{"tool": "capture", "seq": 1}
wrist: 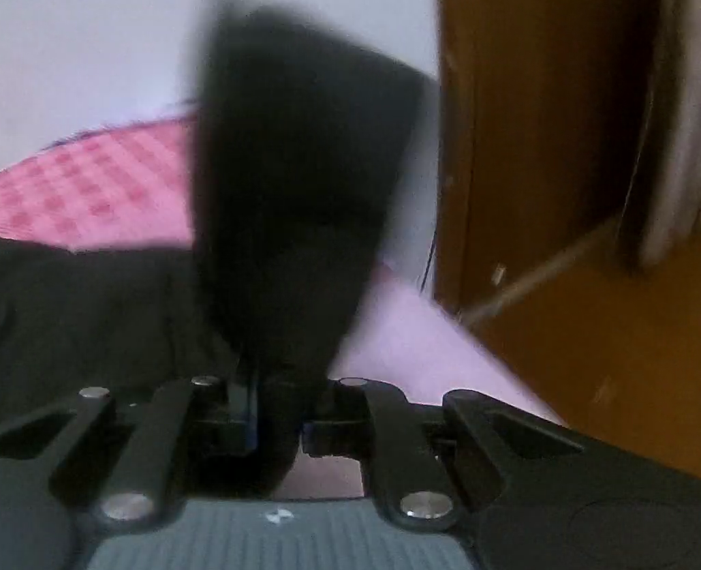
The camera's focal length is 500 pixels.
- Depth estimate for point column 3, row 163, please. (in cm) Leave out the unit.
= 37.4
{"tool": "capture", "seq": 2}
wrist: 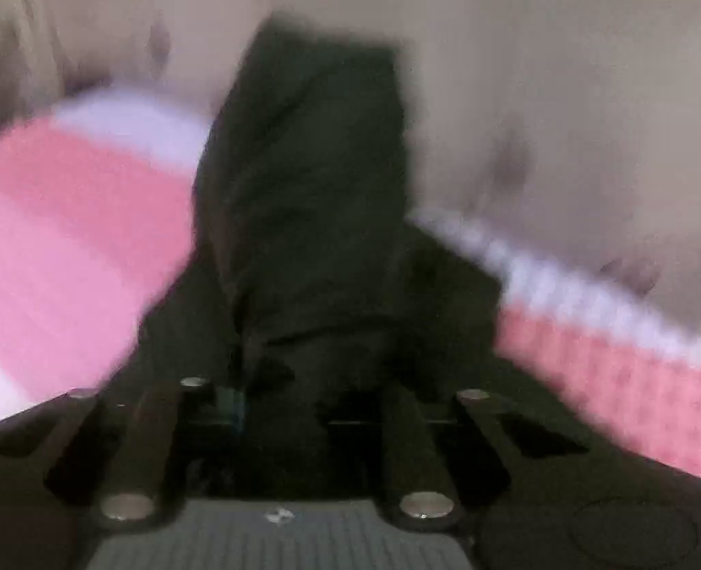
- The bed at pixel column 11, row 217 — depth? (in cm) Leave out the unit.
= 40.3
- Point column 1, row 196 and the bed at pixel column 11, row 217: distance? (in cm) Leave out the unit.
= 4.8
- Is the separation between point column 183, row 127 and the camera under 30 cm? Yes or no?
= no
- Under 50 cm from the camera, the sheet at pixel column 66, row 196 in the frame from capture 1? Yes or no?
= yes
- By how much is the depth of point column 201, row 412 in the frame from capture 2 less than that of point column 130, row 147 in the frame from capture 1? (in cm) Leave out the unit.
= 27.9
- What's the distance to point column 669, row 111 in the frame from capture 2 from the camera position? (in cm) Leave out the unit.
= 28.4
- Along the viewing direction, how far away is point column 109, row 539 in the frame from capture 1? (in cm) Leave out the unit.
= 4.9
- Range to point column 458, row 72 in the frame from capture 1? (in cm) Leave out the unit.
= 58.6
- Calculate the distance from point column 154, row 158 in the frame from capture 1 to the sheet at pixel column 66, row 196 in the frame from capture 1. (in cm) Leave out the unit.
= 7.0
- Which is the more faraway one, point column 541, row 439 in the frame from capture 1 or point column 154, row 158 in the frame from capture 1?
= point column 154, row 158 in the frame from capture 1
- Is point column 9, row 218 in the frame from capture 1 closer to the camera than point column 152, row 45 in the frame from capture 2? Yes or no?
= yes
